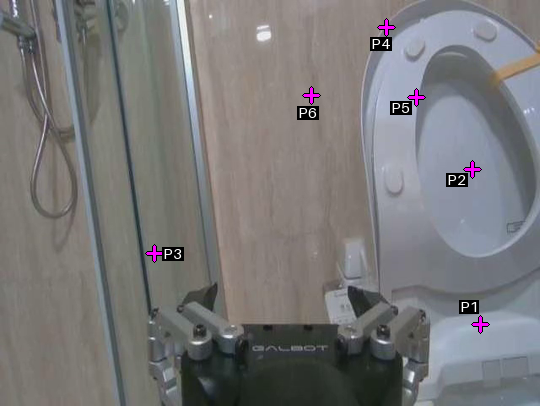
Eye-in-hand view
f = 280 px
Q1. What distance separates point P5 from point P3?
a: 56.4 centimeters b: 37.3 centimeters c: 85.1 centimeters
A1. a

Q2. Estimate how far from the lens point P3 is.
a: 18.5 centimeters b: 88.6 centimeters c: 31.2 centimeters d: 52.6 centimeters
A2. d

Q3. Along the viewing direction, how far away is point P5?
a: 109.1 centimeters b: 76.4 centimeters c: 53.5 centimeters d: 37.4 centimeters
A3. c

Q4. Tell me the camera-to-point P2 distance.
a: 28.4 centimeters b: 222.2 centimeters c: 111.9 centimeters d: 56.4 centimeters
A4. d

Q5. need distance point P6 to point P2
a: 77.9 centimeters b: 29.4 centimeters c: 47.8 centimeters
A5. c

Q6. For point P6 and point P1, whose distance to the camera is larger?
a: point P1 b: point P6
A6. b

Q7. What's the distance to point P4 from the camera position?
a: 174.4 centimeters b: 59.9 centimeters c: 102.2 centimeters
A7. b

